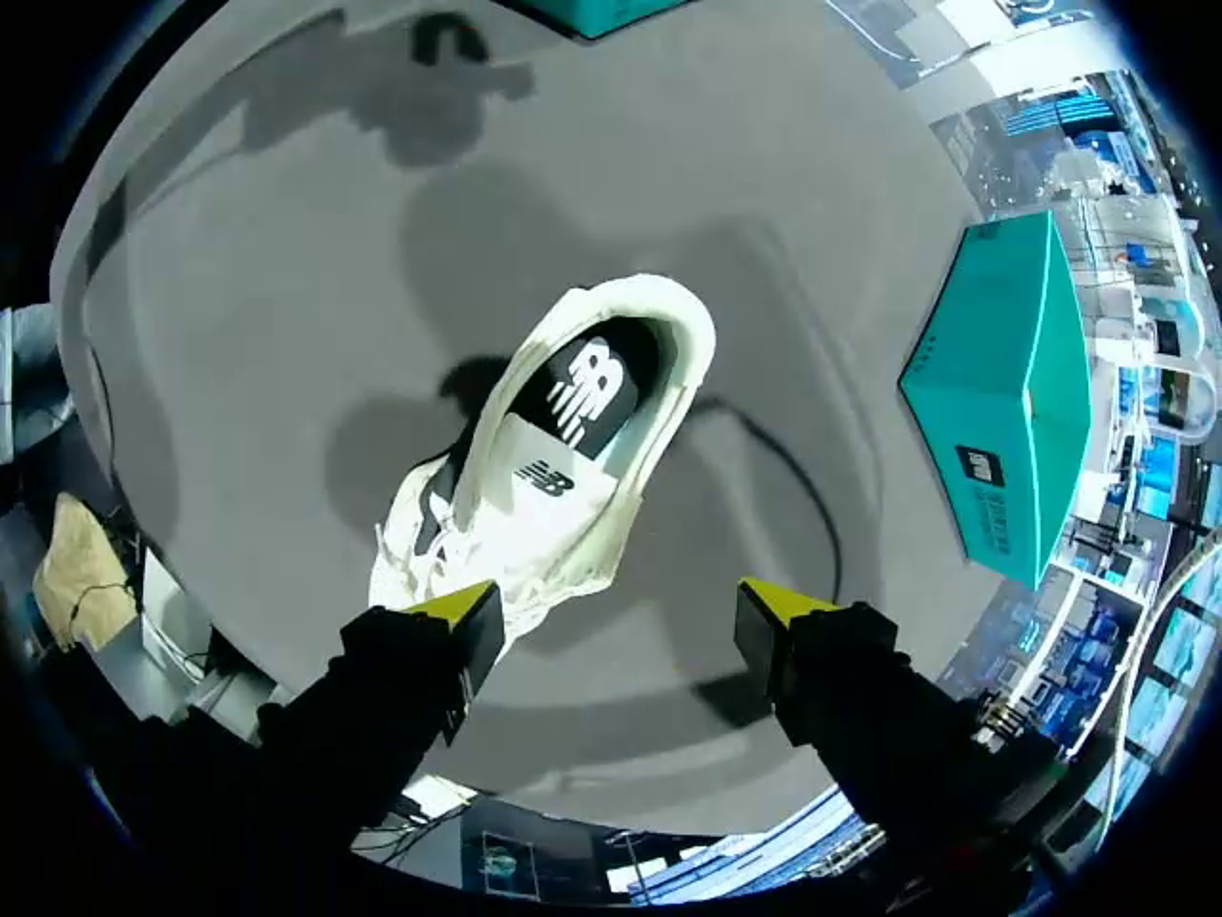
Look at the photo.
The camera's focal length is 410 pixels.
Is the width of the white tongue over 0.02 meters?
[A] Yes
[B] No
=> A
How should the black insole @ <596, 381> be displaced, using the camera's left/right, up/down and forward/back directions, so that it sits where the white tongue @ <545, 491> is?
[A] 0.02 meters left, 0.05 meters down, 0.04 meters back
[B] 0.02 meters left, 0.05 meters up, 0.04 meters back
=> A
